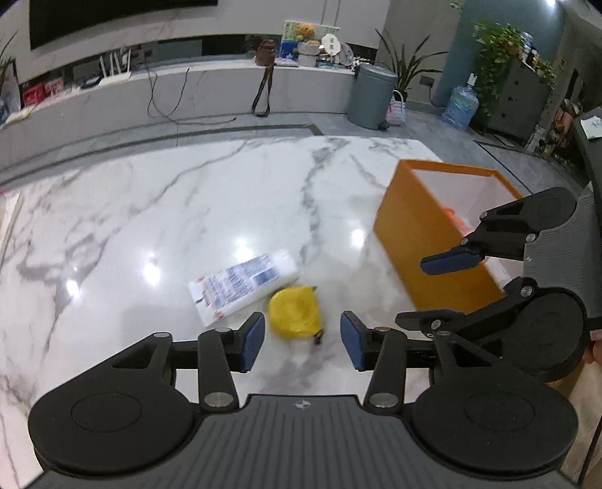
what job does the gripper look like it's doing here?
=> It looks like it's picking up small items from the table, probably to pack them into the open box.
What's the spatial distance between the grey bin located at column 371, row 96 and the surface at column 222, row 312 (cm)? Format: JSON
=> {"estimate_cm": 169.6}
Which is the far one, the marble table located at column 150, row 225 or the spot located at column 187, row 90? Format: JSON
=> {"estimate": "spot located at column 187, row 90"}
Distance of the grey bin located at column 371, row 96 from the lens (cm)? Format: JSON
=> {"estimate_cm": 152.4}
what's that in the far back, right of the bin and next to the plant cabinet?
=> It's a large blue-tinted clear plastic water bottle standing on the floor.
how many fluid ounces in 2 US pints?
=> 32 US fluid ounces
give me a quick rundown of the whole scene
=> A black two-fingered gripper is over a shiny white marble-look table with a white printed cylinder and a small yellow item on it. An open orange box with a white inside is on the right, with another gripper beside it. Behind the table are a low ledge with odds and ends, a bin, some plants and a water bottle.
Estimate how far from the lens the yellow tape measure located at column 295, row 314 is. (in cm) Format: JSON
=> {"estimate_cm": 27.0}
